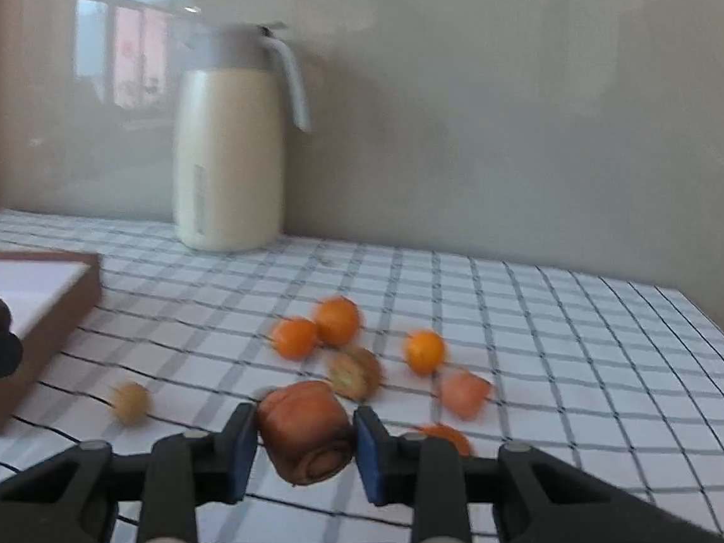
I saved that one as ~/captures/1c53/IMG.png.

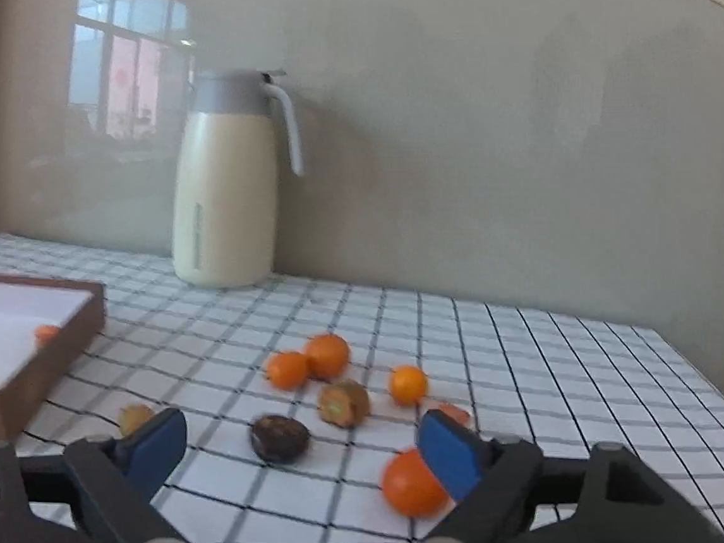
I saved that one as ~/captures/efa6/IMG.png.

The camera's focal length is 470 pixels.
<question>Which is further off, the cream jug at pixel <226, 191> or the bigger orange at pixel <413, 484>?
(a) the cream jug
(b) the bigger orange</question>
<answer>a</answer>
